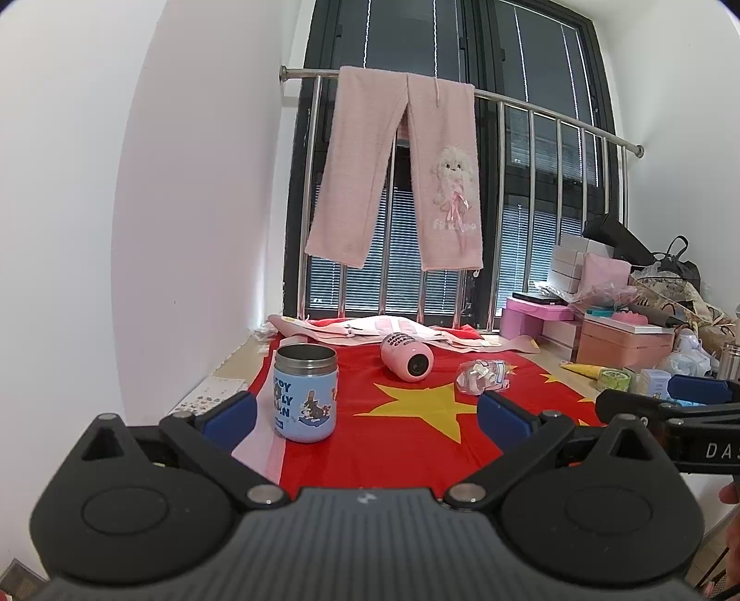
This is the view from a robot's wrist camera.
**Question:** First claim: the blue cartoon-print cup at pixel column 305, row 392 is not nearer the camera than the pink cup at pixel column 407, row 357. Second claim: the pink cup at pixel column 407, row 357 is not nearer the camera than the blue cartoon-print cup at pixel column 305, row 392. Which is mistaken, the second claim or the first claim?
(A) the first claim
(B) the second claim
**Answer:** A

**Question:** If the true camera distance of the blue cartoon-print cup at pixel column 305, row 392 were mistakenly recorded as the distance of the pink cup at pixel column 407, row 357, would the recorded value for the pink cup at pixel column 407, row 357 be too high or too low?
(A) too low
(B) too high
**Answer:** A

